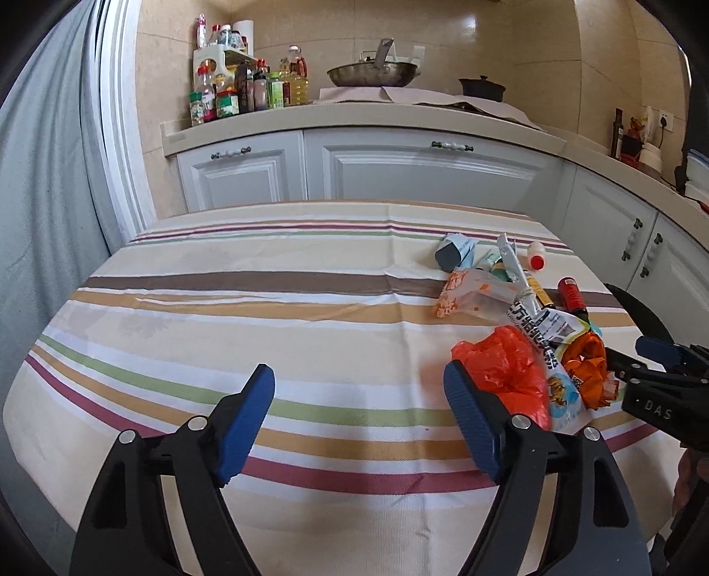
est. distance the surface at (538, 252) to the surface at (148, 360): 16.2in
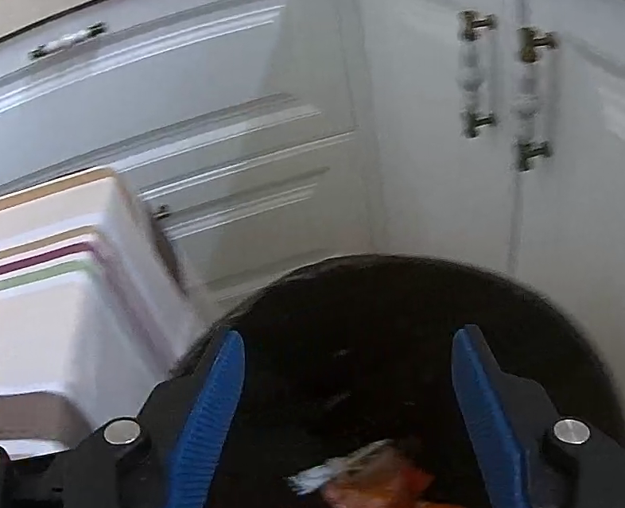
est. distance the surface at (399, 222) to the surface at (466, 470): 20.2in
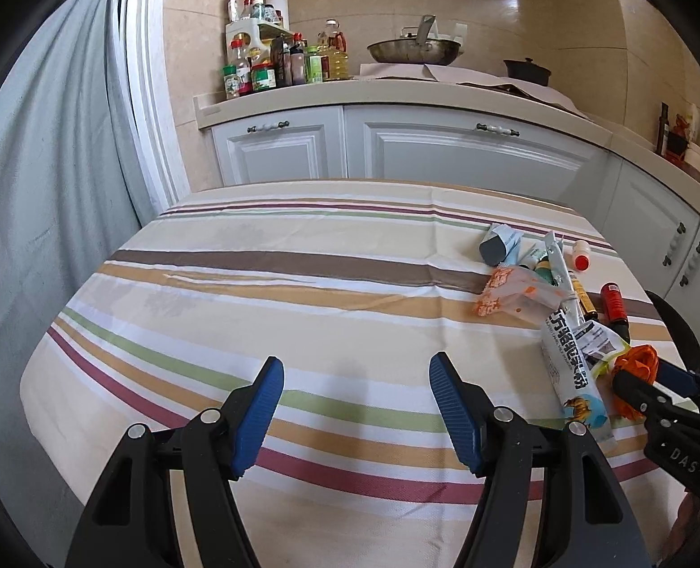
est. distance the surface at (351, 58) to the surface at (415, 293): 38.7in
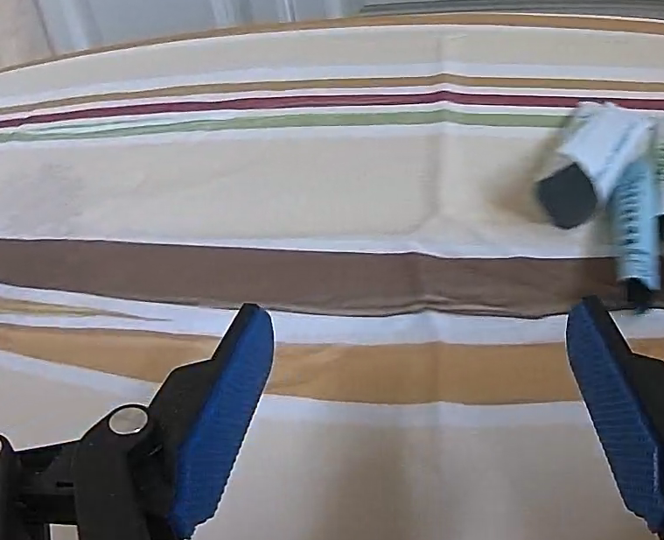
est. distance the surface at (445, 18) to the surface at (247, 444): 12.6in
